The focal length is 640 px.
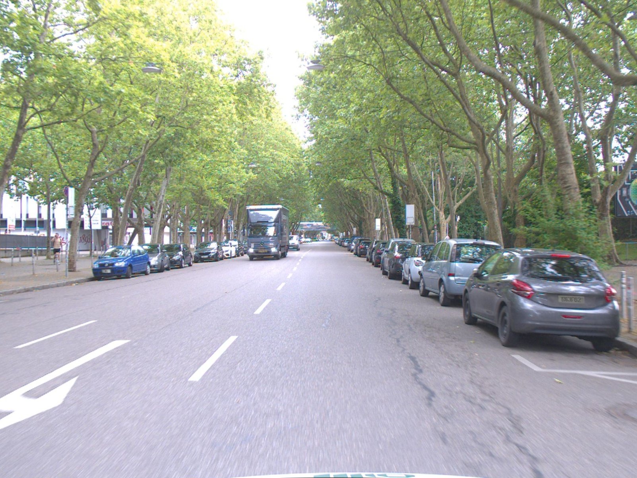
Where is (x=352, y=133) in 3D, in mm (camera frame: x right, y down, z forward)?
(1941, -5783, 36855)

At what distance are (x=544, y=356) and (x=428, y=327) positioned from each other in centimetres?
276

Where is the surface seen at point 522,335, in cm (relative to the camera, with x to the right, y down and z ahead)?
(321, 144, 1003)

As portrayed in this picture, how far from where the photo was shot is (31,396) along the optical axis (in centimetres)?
618

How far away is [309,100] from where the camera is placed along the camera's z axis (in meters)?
43.9

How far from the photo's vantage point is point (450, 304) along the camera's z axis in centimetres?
1557

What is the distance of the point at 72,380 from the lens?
22.6 feet

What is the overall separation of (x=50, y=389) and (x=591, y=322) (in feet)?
23.6

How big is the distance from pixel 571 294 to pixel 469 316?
3144 mm

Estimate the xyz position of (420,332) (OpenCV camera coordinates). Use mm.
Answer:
(1729, 1499, 10882)

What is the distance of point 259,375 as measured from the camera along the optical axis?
7212 millimetres

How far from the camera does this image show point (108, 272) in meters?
28.0

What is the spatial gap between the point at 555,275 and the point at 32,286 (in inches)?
771

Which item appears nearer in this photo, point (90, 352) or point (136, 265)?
point (90, 352)

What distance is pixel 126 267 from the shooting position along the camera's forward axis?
92.7 ft

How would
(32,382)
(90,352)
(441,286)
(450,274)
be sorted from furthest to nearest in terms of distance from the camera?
1. (441,286)
2. (450,274)
3. (90,352)
4. (32,382)

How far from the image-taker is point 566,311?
30.4 feet

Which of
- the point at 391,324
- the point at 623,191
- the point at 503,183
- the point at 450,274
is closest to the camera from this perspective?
the point at 391,324

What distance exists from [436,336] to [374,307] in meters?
4.04

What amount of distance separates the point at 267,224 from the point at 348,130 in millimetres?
11967

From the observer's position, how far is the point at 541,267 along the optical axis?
9496 millimetres

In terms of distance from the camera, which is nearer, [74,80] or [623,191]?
[74,80]
